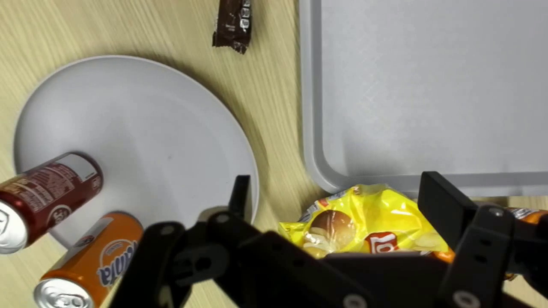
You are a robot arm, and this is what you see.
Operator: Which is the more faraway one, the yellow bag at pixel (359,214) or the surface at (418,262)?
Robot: The yellow bag at pixel (359,214)
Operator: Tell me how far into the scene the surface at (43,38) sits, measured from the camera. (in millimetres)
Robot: Roughly 306 mm
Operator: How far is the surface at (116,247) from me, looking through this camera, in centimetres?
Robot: Roughly 32 cm
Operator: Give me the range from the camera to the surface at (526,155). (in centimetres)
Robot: Roughly 32 cm
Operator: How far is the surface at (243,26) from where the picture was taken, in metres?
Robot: Roughly 0.27 m
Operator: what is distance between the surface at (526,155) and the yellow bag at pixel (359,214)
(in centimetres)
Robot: Roughly 18 cm
